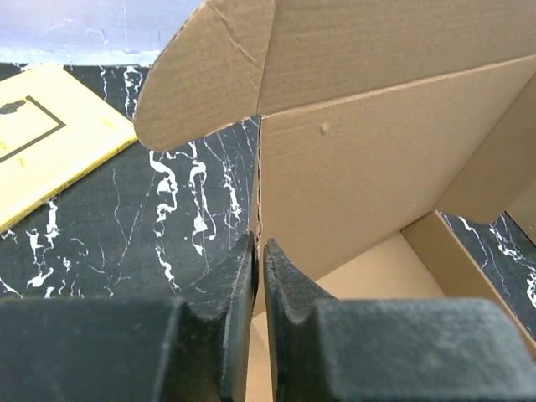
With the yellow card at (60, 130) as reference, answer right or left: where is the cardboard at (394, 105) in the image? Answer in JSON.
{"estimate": "right"}
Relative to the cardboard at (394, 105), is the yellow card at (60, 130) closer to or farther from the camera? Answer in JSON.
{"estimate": "farther"}
